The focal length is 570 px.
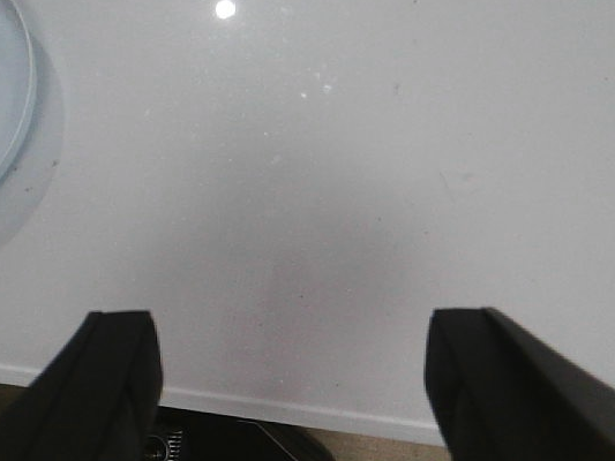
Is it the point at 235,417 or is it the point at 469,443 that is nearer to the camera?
the point at 469,443

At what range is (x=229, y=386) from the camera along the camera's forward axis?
0.30 m

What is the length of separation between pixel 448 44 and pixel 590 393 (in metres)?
0.27

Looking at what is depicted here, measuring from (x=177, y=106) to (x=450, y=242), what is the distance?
0.560 ft

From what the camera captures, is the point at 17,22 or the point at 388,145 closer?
the point at 388,145

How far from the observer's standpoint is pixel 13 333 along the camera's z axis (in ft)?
1.01

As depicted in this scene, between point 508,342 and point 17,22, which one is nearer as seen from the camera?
point 508,342

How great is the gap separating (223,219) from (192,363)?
0.08m

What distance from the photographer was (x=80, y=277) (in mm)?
311

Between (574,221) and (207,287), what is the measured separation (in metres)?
0.19

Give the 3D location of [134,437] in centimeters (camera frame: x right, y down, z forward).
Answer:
(-2.7, 3.3, 9.1)

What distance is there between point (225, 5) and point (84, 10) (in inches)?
3.45

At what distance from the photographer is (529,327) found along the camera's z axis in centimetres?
29.5

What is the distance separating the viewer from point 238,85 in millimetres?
323

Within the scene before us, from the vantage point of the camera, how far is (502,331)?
3.90 inches

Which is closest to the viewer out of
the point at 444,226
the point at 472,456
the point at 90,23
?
the point at 472,456

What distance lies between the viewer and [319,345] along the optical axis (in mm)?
299

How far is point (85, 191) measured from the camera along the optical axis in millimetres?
319

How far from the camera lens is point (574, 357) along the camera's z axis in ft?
0.95

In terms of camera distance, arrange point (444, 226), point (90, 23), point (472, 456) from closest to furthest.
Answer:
point (472, 456) → point (444, 226) → point (90, 23)

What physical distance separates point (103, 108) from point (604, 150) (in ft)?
0.91

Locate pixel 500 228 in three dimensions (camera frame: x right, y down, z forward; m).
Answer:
(0.100, -0.001, 0.302)

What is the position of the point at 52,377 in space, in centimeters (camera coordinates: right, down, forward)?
(-3.9, 2.3, 8.7)
